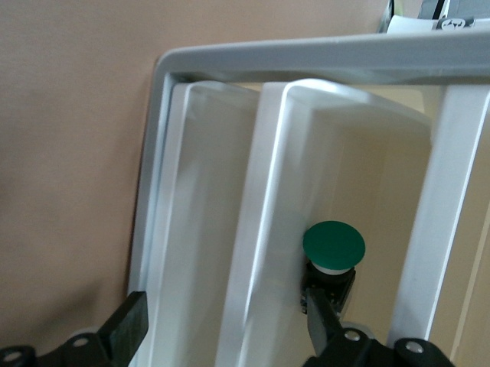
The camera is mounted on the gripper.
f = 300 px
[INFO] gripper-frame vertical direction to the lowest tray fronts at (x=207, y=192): up
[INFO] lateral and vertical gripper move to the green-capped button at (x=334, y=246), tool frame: 2.6 inches to the right and 0.9 inches up
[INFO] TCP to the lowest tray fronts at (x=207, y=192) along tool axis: 1.4 inches
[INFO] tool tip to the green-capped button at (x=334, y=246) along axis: 0.9 inches
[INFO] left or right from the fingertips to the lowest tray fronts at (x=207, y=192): left
